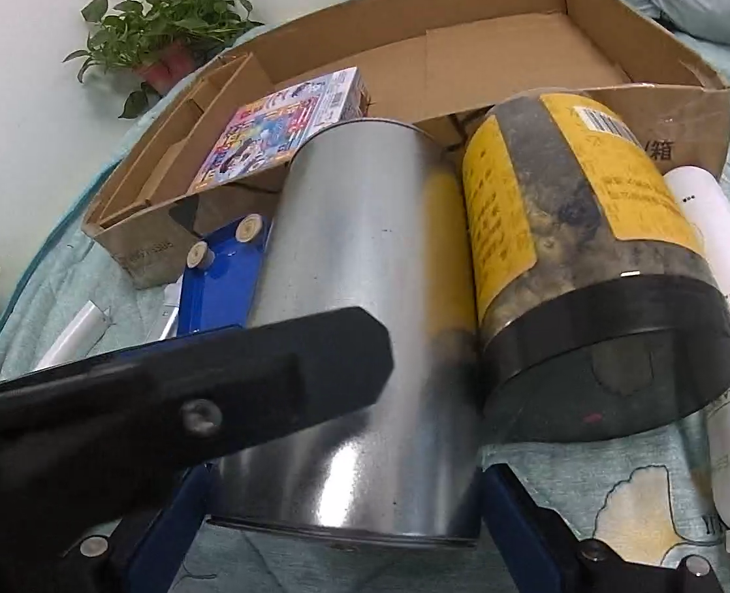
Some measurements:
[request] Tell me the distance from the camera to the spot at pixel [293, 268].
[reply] 12.0 cm
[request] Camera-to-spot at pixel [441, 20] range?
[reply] 39.9 cm
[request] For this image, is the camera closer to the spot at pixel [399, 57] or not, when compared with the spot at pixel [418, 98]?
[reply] no
